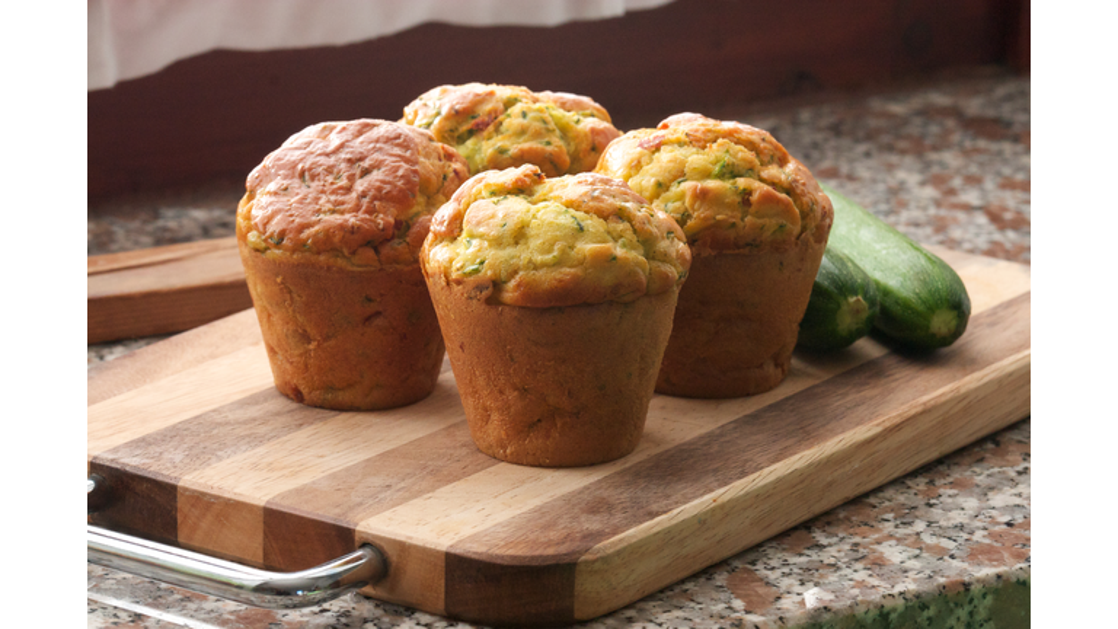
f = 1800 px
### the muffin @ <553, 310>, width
8.3 centimeters

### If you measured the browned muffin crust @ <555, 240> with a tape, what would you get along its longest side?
7.0 centimeters

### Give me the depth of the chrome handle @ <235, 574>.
43.7 centimeters

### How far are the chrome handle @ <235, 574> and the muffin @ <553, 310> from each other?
11.2 centimeters

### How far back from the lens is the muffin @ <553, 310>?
48.7 centimeters

